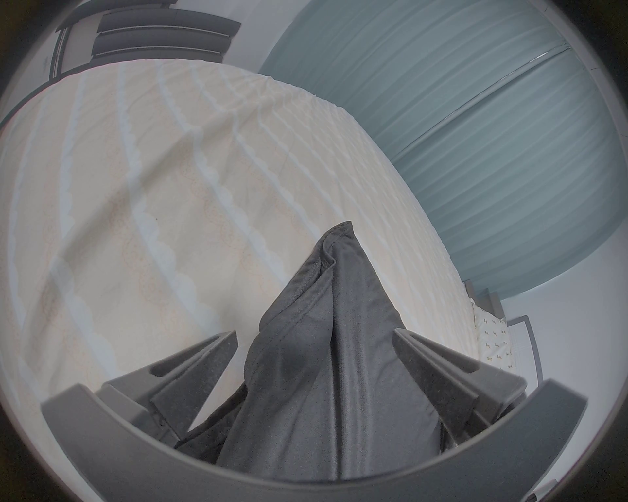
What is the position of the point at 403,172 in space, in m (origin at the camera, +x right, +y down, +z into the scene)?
(0.689, -0.602, 1.142)

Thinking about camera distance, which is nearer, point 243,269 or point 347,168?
point 243,269

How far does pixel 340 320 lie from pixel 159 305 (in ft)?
0.525

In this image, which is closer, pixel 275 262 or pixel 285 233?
pixel 275 262

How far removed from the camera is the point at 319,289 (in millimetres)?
167

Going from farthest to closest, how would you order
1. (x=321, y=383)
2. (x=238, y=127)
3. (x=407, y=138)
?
(x=407, y=138), (x=238, y=127), (x=321, y=383)

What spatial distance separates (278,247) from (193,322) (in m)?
0.103

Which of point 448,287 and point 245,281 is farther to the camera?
point 448,287

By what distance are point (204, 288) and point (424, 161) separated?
1.443 m

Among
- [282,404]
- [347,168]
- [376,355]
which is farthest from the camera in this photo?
[347,168]

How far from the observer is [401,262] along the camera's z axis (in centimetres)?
35.0

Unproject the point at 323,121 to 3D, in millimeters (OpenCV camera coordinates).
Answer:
(32, -416, 465)

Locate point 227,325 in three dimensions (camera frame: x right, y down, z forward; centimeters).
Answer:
(-6.5, 5.6, 11.4)

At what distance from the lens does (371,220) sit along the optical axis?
0.335 meters

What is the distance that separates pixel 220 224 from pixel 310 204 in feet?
0.421

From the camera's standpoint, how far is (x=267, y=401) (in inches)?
3.84

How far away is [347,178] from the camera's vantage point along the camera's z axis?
1.155 feet

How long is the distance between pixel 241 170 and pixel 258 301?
0.491 feet

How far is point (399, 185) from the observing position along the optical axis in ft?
2.377

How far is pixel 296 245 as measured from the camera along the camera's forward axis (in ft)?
0.614

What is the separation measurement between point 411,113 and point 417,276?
1.235m

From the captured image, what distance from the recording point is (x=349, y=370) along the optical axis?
5.98 inches

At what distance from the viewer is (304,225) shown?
0.684ft
